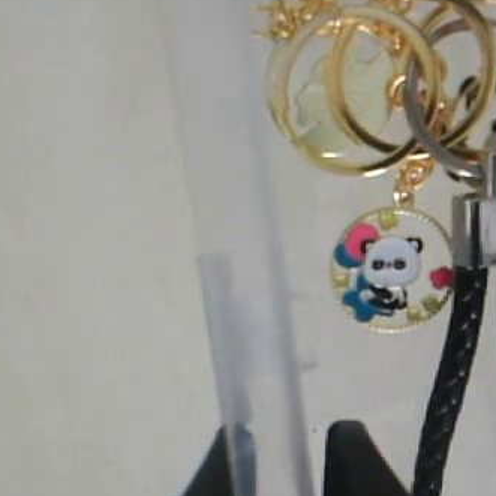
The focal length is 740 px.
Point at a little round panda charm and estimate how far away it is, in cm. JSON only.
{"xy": [394, 271], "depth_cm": 14.4}
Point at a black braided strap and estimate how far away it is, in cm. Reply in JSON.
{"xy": [483, 402], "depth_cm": 24.1}
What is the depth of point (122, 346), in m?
0.234
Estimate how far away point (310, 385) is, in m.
0.236
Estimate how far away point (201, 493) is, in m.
0.093
